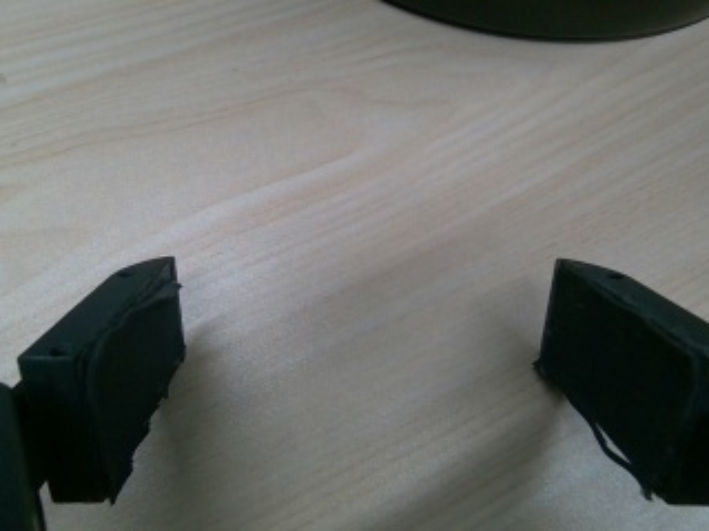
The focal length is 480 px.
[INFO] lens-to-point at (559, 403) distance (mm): 108
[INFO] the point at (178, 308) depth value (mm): 85
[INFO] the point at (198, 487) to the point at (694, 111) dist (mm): 171
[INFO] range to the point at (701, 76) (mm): 158
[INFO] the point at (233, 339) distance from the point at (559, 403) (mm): 73
